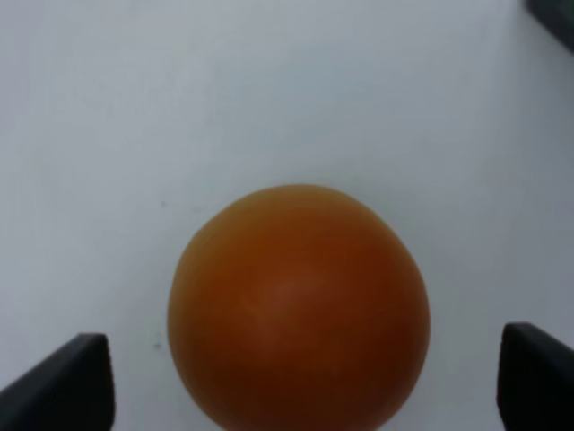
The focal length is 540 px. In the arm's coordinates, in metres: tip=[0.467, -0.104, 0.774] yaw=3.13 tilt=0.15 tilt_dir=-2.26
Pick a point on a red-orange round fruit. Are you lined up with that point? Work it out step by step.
Red-orange round fruit: pixel (300, 305)
Spot straight below the gripper: (306, 358)
Error right in the image ≈ -0.002 m
Error up in the image ≈ 0.014 m
Image right, in the arm's axes = (cos(yaw), sin(yaw)) = (cos(3.13), sin(3.13)) = (-1.000, 0.012)
Image up, in the arm's axes = (-sin(yaw), cos(yaw)) = (-0.012, -1.000)
Move = error right × image right + error up × image up = -0.002 × (-1.000, 0.012) + 0.014 × (-0.012, -1.000) = (0.002, -0.014) m
Target = tip + move = (0.467, -0.104) + (0.002, -0.014) = (0.469, -0.118) m
Length of the move = √(0.002² + (-0.014)²) = 0.014 m
Lined up (within 0.02 m)? 0.014 < 0.02, so yes
